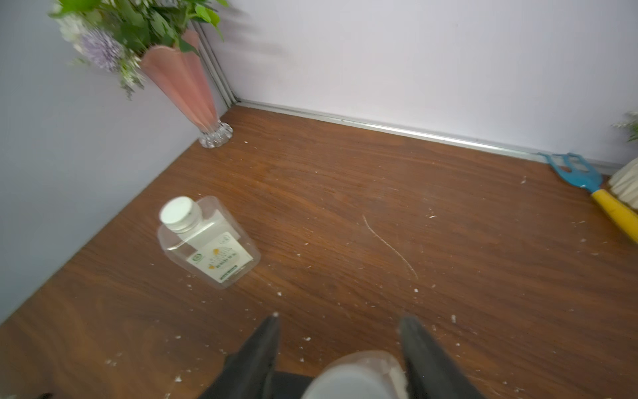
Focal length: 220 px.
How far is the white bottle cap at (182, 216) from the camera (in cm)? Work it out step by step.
Physical size ~ 4.2 cm
Edge pixels: (168, 202), (193, 227)
Size in pixels = sqrt((193 - 168)**2 + (227 - 202)**2) = 35 px
Distance = focal length * physical size / size in pixels = 220 * 4.2 / 35 = 26.4 cm
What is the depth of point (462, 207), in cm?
42.8
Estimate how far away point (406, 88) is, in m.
0.500
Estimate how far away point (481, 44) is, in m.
0.396
